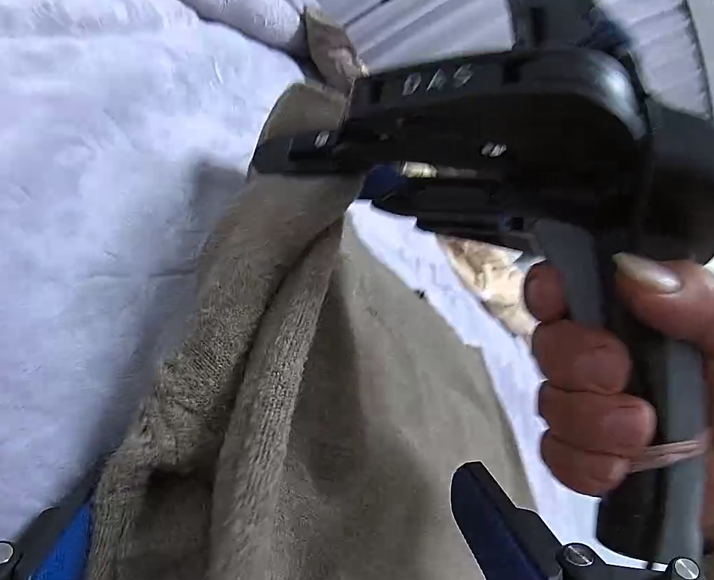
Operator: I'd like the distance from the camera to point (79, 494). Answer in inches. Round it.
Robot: about 3 inches
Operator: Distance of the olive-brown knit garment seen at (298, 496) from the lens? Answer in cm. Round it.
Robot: about 14 centimetres
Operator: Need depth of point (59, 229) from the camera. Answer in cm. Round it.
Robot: about 12 centimetres
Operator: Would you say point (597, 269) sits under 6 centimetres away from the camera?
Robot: nope
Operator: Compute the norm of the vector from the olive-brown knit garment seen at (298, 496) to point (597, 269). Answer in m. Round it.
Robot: about 0.13 metres
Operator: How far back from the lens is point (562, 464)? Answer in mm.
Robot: about 115 millimetres
